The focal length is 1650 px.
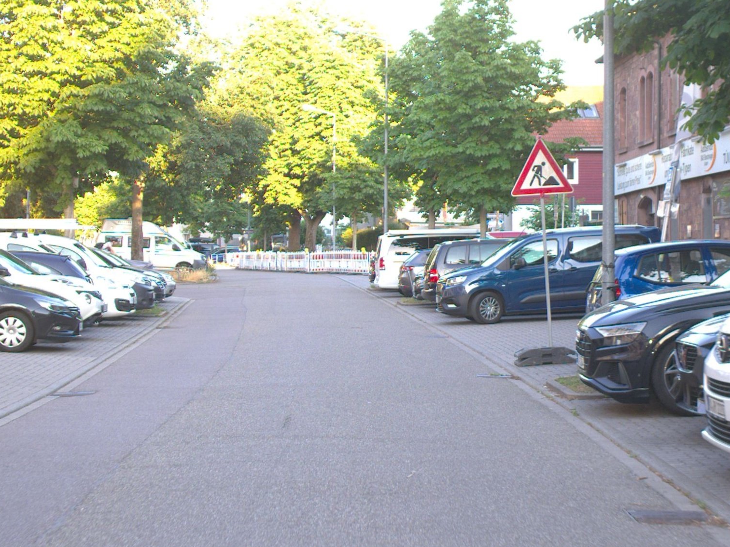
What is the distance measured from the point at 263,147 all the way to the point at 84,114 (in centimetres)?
3028

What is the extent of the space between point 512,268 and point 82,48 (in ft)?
35.6

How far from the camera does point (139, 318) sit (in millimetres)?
33907

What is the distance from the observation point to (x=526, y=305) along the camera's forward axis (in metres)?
32.4

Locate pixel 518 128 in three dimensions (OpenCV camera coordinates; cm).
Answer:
(400, -375, 4299)

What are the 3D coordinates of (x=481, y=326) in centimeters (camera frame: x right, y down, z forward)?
(216, 98, 3080)

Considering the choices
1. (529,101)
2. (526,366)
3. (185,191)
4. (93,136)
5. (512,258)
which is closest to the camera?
(526,366)

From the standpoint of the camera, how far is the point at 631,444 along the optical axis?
43.7 feet

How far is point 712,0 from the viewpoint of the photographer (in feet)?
60.0

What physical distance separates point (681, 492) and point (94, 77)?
29635mm

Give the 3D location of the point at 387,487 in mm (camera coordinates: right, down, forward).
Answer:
(143, 1362, 10557)

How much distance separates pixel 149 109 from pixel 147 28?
193 centimetres

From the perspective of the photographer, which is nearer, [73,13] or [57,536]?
[57,536]

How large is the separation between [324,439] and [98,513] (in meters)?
3.82

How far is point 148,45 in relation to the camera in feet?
122

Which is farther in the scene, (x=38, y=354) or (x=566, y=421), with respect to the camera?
(x=38, y=354)

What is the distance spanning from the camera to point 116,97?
117ft

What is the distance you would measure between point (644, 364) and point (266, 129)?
5176cm

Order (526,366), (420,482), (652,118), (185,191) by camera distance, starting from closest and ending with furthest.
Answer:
(420,482) < (526,366) < (652,118) < (185,191)

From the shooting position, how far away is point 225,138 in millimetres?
65004

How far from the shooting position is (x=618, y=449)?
13.0m

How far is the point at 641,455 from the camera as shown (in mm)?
12622

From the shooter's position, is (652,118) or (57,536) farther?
(652,118)
